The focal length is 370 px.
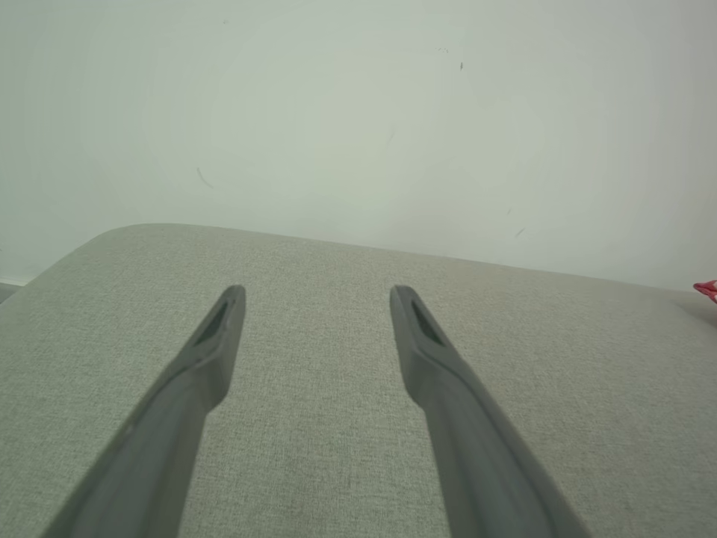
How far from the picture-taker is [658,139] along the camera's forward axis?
1.973 feet

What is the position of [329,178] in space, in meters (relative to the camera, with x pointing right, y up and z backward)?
(-0.050, 0.150, -0.597)

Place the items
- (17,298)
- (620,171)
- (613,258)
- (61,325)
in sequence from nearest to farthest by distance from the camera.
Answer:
(61,325) → (17,298) → (620,171) → (613,258)

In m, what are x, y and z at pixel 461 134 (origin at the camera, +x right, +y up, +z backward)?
(0.158, 0.209, -0.579)

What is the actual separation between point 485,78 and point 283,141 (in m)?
0.316

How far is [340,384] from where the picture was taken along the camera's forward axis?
259 mm

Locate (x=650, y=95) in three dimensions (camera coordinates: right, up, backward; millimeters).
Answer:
(435, 260, -571)

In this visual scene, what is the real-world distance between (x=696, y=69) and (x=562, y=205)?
0.260 meters

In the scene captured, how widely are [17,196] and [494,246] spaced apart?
2.870 feet

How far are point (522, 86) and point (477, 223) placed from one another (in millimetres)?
217

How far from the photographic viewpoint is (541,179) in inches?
24.39

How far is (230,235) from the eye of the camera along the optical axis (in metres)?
0.442

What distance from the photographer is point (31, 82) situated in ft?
1.623

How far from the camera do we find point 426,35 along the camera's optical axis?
51.3 centimetres

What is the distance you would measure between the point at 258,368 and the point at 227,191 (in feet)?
1.393

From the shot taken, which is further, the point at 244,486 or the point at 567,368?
the point at 567,368

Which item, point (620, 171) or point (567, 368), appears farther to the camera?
point (620, 171)

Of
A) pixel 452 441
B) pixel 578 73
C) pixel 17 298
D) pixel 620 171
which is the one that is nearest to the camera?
pixel 452 441

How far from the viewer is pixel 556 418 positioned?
27.0 cm

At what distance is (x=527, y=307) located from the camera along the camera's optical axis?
0.394 m

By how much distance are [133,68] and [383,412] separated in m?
0.599

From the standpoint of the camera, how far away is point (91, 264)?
0.347 meters
